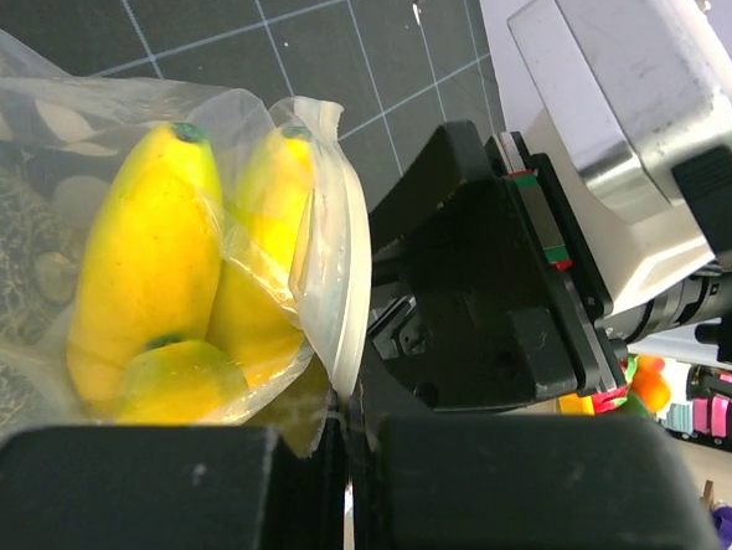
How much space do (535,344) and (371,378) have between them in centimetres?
4.2

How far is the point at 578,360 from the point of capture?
0.12 metres

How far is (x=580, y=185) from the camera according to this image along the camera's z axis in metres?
0.12

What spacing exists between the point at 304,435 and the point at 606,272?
0.09 m

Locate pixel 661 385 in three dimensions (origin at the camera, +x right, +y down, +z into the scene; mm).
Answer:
(502, 187, 826)

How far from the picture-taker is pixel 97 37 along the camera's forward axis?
0.29 metres

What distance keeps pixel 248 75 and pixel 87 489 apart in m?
0.39

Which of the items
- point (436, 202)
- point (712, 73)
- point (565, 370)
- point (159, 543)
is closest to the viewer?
point (159, 543)

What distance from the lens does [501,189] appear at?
5.12 inches

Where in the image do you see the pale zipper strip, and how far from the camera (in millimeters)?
(356, 286), 117 millimeters

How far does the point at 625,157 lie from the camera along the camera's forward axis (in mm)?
82

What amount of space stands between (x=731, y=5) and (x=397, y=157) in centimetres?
39.0

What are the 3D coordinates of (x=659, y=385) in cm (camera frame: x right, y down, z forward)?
(49.7, 18.7, 82.5)

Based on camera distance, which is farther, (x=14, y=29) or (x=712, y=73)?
(x=14, y=29)

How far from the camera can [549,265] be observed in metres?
0.12

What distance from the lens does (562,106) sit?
0.287 feet

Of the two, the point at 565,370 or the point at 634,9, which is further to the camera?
the point at 565,370

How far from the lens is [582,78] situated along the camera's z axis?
0.09m
